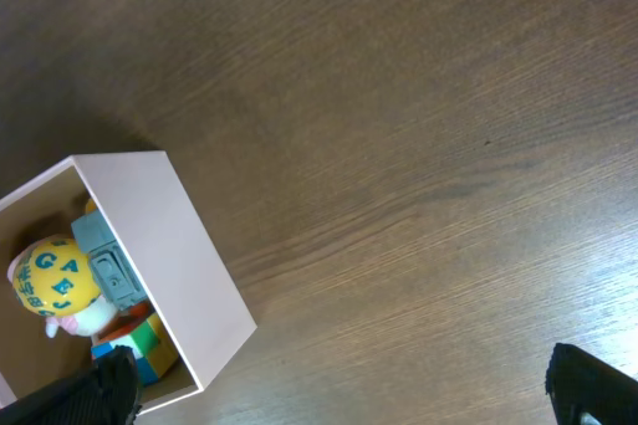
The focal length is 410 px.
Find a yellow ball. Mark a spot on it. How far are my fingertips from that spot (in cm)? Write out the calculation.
Where the fingertips would meet: pixel (332, 370), depth ~ 9.5 cm
Yellow ball: pixel (56, 287), depth ~ 31.9 cm
Ahead = object depth - fingertip depth = 31.9 - 9.5 = 22.4 cm
Right of the fingertips ~ -22.1 cm
Down from the fingertips ~ 1.7 cm
Distance = sqrt(ahead**2 + right**2 + down**2) = sqrt(22.4**2 + (-22.1)**2 + 1.7**2) = 31.5 cm
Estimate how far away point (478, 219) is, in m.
0.325
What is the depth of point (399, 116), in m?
0.322
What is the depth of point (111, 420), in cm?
8.4
